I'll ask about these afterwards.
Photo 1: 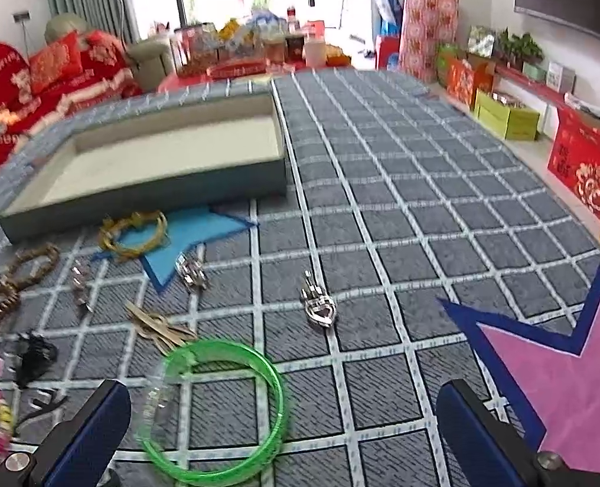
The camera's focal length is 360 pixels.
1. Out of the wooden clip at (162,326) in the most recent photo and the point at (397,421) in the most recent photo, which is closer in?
The point at (397,421) in the most recent photo.
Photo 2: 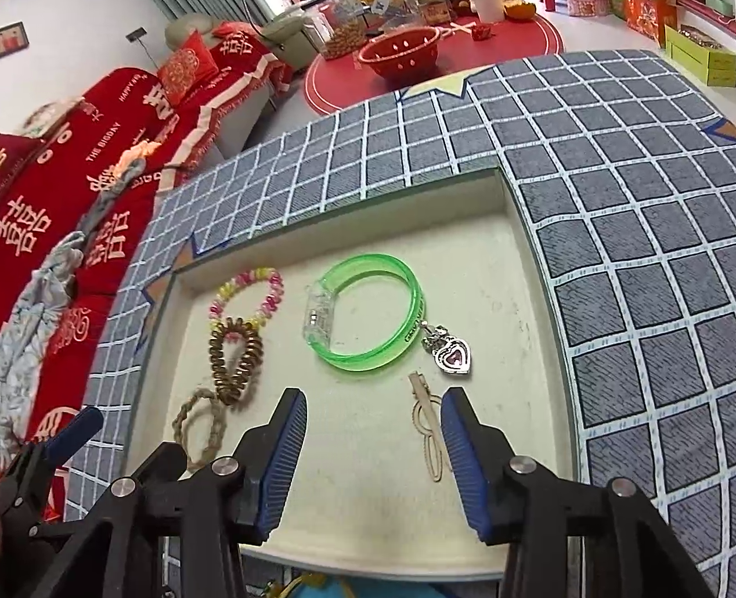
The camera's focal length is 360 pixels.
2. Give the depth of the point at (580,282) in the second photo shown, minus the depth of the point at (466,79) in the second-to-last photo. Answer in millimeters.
-1840 millimetres.
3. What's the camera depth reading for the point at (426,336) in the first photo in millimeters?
186 millimetres.
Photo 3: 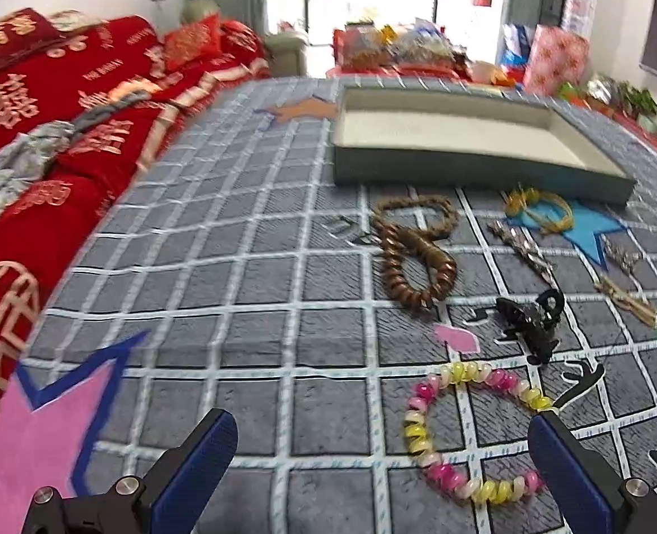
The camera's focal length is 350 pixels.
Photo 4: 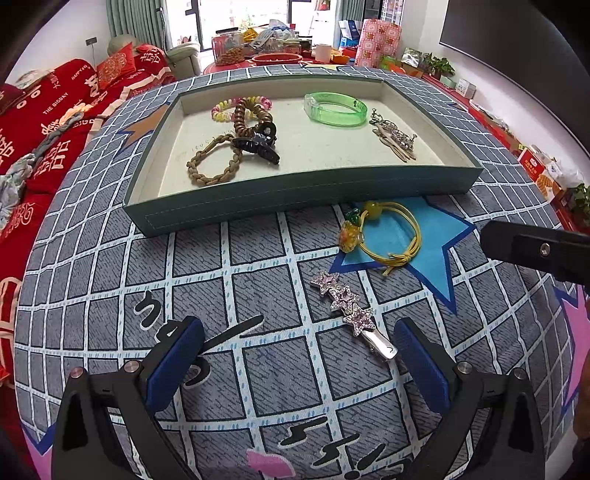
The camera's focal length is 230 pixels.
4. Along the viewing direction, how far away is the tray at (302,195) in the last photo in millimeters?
142 millimetres.
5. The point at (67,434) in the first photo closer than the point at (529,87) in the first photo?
Yep.
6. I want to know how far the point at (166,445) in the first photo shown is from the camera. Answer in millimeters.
145 millimetres.
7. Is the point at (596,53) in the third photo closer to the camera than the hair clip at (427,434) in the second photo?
Nope.
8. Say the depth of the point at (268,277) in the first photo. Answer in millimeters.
230 millimetres.
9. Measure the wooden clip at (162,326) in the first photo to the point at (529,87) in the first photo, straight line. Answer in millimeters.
2219 millimetres.
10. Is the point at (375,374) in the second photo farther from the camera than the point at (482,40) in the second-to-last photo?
Nope.
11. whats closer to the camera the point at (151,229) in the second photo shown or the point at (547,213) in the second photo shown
The point at (547,213) in the second photo shown.
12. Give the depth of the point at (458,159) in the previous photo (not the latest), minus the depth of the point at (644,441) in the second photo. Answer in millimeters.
128 millimetres.
